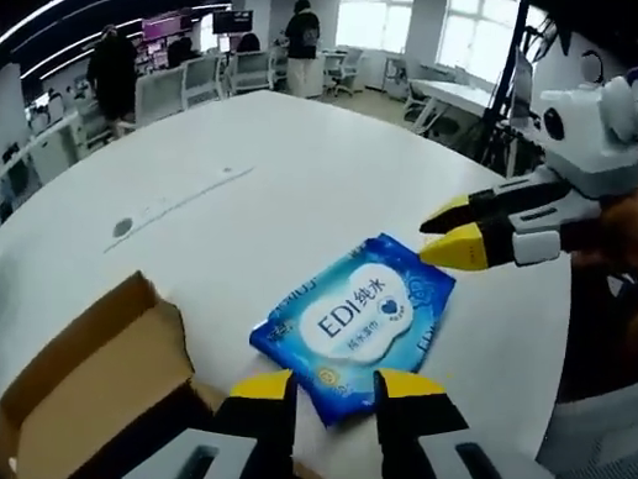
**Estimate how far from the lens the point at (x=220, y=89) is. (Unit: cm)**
about 220.9 cm

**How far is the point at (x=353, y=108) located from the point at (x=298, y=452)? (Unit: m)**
about 3.840 m

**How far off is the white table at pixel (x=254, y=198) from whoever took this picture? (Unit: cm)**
about 38.0 cm

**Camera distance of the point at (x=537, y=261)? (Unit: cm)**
about 11.8 cm

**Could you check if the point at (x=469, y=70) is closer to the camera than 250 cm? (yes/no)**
no

